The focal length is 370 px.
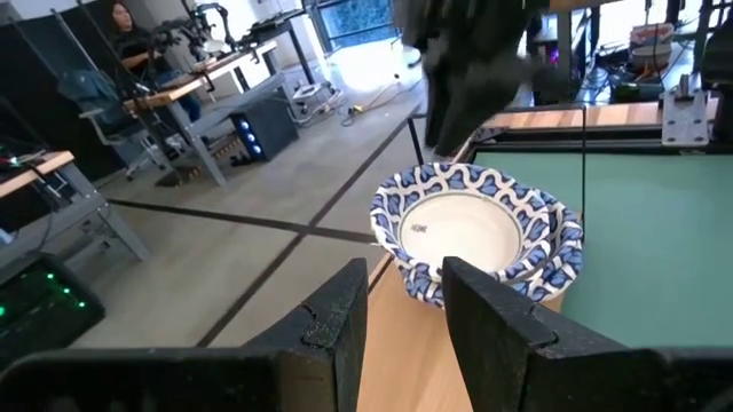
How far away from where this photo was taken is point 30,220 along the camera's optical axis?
224.9cm

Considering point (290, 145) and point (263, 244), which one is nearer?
point (263, 244)

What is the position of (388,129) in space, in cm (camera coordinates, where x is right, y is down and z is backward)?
(15.3, -65.1, -304.1)

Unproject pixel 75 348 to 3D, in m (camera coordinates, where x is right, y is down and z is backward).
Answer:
(-1.544, 0.729, -1.918)

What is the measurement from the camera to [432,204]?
0.42 m

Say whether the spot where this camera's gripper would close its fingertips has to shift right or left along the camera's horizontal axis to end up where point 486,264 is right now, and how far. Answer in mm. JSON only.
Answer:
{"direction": "right", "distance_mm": 101}

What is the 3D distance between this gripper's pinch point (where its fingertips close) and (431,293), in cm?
22.8

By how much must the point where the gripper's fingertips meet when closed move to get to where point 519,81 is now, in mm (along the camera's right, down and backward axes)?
(87, -102, -131)

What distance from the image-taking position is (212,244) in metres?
2.43

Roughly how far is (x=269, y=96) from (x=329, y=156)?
81.7 centimetres

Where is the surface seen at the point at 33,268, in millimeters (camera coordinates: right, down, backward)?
(-1784, 313, -1945)

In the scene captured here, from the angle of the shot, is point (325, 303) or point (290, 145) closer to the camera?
point (325, 303)

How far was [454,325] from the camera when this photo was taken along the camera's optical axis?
0.09 m

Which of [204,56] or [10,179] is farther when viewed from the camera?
[204,56]

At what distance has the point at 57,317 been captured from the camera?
2.00m

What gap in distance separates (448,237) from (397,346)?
122mm

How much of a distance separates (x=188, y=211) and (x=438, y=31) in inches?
122.74

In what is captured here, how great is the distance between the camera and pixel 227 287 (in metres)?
2.01

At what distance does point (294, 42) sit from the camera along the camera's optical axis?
12.157 ft

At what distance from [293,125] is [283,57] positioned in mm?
1058

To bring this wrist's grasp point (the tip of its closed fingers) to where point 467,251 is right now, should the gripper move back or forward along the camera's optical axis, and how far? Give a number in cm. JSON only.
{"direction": "forward", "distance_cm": 26.3}

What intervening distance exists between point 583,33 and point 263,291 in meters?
2.50

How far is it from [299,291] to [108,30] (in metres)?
3.03

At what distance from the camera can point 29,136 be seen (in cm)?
351.7

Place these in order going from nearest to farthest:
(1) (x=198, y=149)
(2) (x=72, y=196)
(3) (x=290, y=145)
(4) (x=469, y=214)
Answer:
(4) (x=469, y=214), (2) (x=72, y=196), (1) (x=198, y=149), (3) (x=290, y=145)

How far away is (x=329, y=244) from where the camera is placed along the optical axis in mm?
2054

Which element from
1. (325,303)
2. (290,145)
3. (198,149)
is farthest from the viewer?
(290,145)
